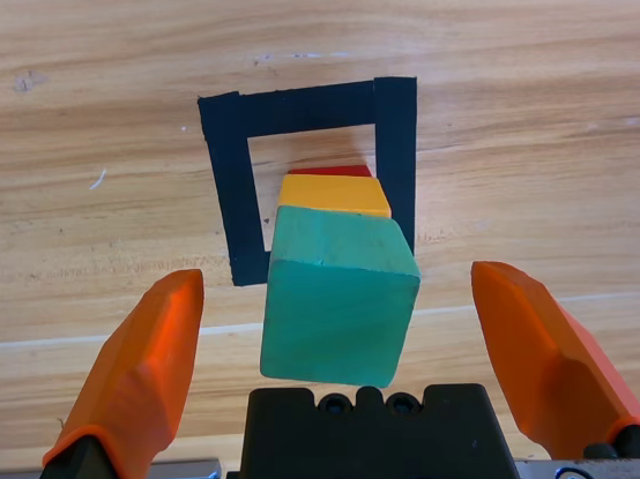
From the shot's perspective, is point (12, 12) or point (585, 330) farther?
point (12, 12)

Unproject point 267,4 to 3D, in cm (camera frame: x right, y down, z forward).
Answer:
(-2.3, -10.2, 19.9)

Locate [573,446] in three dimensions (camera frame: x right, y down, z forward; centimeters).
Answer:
(5.2, 4.2, 9.2)

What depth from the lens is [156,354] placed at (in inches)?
3.84

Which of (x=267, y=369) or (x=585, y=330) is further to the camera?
(x=267, y=369)

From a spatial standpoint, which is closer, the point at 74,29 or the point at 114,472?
the point at 114,472

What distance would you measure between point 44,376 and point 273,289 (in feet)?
0.808

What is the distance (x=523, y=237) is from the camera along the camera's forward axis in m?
0.250

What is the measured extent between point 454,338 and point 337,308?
0.598 ft

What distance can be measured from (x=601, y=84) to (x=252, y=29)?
0.164 metres

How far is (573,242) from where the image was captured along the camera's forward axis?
25.2 cm

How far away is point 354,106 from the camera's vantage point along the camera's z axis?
0.715 feet

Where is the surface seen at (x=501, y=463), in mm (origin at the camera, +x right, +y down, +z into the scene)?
(27, 33, 66)

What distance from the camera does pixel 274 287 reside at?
117 mm

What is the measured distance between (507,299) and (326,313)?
4.6 cm

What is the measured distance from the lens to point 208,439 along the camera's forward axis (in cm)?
31.0

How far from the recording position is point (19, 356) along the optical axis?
27.5cm

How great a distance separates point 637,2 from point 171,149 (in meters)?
0.220

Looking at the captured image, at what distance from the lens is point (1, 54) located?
0.669 feet

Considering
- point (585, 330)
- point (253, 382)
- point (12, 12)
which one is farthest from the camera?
point (253, 382)

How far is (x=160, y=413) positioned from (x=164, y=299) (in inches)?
1.09

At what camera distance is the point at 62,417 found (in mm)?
298

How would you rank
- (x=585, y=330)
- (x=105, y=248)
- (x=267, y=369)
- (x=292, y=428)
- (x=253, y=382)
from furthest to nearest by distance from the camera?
(x=253, y=382), (x=105, y=248), (x=267, y=369), (x=585, y=330), (x=292, y=428)
